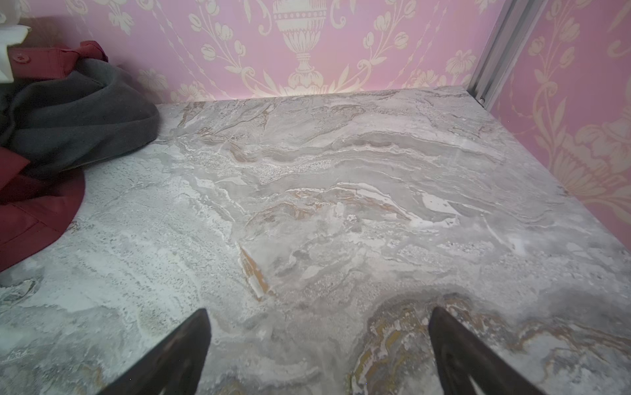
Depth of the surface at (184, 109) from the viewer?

37.7 centimeters

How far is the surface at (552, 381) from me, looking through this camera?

13.7 centimeters

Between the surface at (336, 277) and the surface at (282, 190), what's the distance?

10.9 centimeters

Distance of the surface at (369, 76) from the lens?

40.2 centimeters

